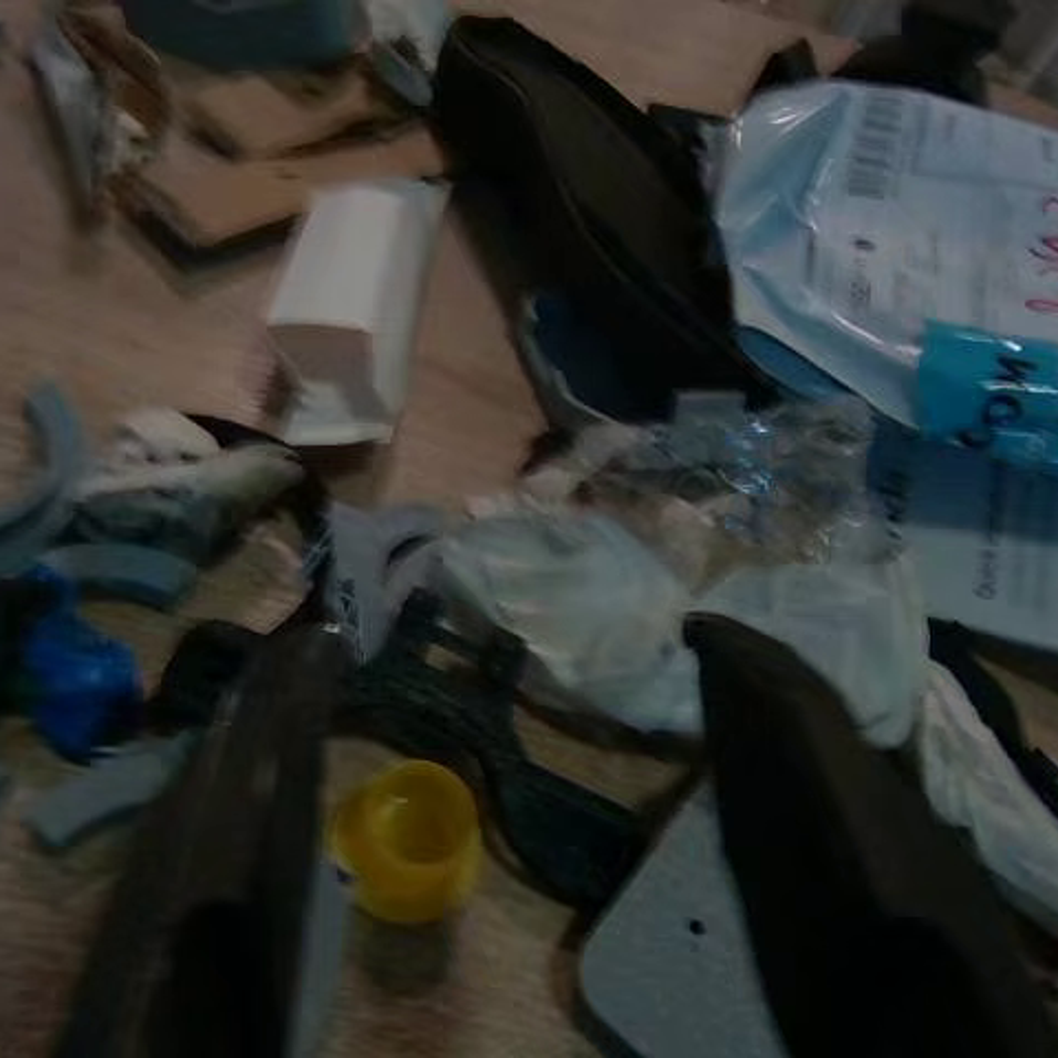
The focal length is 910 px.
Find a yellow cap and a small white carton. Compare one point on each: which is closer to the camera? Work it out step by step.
Yellow cap: pixel (404, 836), depth ~ 17.6 cm
Small white carton: pixel (355, 274), depth ~ 25.4 cm
Compare the depths: 17.6 < 25.4
Closer to the camera: yellow cap
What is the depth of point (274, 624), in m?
0.210
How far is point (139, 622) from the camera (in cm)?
20.3
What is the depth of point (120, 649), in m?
0.185
